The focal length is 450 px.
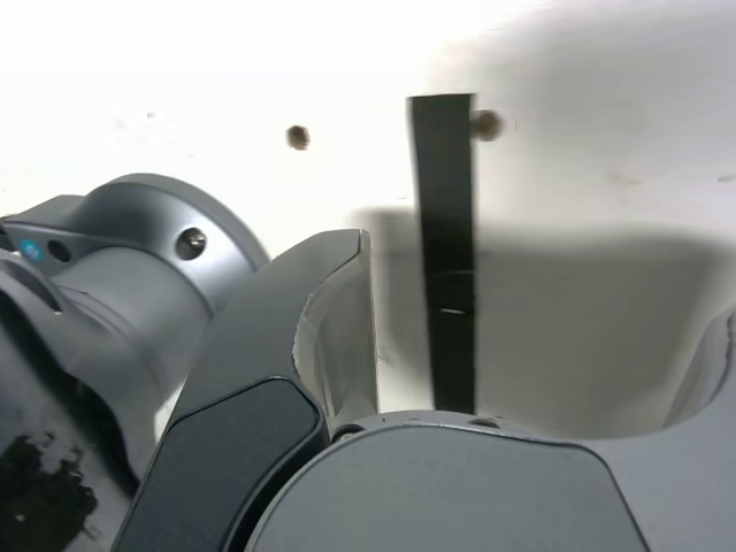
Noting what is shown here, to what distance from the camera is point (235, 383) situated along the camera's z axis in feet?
0.247

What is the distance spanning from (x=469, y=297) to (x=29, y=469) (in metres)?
0.148

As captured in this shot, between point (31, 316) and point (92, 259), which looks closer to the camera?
point (31, 316)

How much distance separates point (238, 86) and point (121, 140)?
0.063 metres

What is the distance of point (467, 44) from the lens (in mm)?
125

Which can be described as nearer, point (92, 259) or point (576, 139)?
point (576, 139)

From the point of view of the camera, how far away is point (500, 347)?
0.179 metres

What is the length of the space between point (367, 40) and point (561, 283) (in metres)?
0.102

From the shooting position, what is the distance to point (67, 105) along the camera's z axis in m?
0.179

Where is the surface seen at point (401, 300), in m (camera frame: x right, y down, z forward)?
(0.015, 0.010, 0.181)

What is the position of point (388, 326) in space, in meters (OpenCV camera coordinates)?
(0.010, 0.021, 0.191)

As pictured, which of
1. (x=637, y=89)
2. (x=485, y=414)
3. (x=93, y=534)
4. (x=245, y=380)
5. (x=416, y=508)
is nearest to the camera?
(x=416, y=508)

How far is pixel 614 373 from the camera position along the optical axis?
6.68 inches

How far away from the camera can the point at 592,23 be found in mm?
114

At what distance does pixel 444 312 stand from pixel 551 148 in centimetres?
7.3

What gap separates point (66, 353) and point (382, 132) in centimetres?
11.7

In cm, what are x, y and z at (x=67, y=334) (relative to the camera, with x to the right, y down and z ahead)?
(-8.7, 1.7, 13.1)

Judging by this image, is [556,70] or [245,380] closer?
[245,380]

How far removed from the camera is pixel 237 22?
0.463 feet

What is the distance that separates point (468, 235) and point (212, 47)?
107 millimetres

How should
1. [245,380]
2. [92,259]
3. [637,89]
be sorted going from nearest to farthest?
[245,380] → [637,89] → [92,259]

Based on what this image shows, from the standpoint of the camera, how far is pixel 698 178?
4.96 inches

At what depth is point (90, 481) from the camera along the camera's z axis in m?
0.139
